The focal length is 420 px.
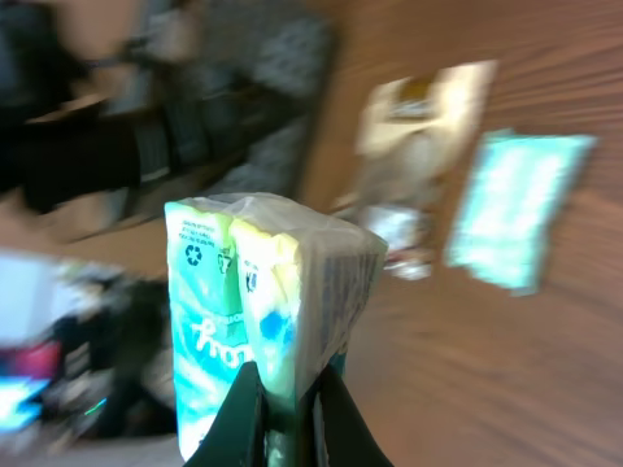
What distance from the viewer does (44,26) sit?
0.24m

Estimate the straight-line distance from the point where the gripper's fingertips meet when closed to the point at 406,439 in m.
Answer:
0.39

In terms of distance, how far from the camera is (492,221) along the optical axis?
37.0 cm

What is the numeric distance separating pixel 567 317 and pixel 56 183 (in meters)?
0.38

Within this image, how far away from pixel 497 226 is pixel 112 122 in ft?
1.04

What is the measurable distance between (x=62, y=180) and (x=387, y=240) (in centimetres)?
31.1

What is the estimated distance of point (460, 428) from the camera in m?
0.38

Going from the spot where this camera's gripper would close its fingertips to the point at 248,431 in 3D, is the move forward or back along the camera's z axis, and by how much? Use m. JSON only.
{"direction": "back", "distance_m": 0.030}

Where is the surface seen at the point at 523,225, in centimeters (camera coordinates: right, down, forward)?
(17.2, -0.7, 34.4)

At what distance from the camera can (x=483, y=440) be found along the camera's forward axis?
0.36 metres

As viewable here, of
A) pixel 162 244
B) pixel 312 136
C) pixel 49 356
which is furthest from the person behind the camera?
pixel 49 356

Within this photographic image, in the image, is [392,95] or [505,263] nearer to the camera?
[505,263]

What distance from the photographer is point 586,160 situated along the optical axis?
0.34 m

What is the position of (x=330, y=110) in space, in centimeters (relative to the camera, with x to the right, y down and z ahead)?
(3.0, -19.7, 67.6)

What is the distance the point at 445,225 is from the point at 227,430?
15.90 inches

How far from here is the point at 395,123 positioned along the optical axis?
1.630 ft

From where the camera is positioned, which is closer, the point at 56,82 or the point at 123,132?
the point at 56,82

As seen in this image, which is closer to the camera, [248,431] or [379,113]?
[248,431]

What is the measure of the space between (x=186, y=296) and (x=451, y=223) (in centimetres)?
37.1

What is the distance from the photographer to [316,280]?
0.264ft

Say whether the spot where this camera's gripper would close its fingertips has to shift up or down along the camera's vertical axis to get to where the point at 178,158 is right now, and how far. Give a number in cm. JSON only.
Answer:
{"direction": "up", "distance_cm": 8.9}

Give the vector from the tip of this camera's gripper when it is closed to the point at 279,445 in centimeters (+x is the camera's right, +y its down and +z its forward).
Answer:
(-0.4, 0.7, -1.3)

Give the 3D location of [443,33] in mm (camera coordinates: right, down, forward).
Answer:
(155, -237, 496)

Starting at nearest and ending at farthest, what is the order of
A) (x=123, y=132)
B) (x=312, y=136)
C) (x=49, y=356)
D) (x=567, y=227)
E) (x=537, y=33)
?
(x=123, y=132) → (x=567, y=227) → (x=537, y=33) → (x=312, y=136) → (x=49, y=356)

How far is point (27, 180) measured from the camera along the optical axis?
0.857 ft

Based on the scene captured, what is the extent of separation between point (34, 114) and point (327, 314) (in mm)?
263

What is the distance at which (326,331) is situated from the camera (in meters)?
0.09
